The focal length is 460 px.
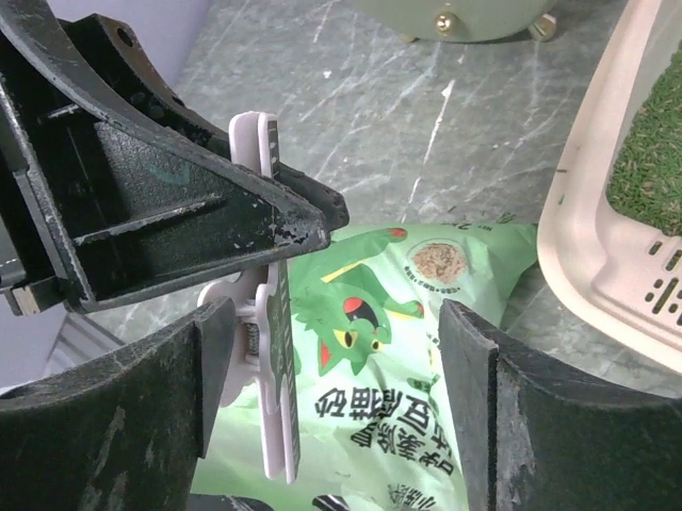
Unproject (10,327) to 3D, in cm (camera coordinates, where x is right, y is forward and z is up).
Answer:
(-50.0, 70.5, -10.8)

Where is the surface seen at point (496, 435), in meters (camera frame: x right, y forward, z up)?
(0.031, 0.091, -0.036)

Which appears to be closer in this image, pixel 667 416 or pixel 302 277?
pixel 667 416

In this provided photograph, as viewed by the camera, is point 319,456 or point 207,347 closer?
point 207,347

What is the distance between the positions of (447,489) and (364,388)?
0.11m

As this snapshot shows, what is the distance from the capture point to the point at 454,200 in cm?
45.3

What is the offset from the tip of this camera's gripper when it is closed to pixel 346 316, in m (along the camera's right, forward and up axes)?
(0.006, 0.220, -0.031)

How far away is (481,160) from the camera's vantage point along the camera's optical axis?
17.70 inches

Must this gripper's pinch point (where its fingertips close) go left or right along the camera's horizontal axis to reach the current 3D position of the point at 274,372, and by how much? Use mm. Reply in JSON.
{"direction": "left", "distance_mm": 23}

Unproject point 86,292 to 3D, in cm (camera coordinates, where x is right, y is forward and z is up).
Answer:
(-8.1, 14.8, -1.2)

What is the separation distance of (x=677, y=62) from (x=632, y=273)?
21.8cm

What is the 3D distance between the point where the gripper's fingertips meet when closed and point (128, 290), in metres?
0.07

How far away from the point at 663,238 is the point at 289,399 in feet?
0.82

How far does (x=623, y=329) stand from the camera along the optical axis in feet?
0.90

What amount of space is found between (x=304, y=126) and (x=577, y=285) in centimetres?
40.5

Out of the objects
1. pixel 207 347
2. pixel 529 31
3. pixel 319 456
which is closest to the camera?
pixel 207 347

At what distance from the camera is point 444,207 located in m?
0.46

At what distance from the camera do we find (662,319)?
0.26 metres

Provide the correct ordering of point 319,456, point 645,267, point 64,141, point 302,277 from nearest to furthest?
point 64,141
point 645,267
point 319,456
point 302,277

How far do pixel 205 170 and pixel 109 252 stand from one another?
4.3 centimetres

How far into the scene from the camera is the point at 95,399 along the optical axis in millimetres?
75

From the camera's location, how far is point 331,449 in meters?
0.32

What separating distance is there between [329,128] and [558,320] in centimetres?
34.5

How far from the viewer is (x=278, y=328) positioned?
168mm

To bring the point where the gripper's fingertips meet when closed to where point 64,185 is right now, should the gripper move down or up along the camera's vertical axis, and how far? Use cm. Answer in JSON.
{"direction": "up", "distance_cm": 4.0}

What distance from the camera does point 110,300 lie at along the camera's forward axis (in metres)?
0.15

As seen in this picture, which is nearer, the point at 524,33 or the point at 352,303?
the point at 352,303
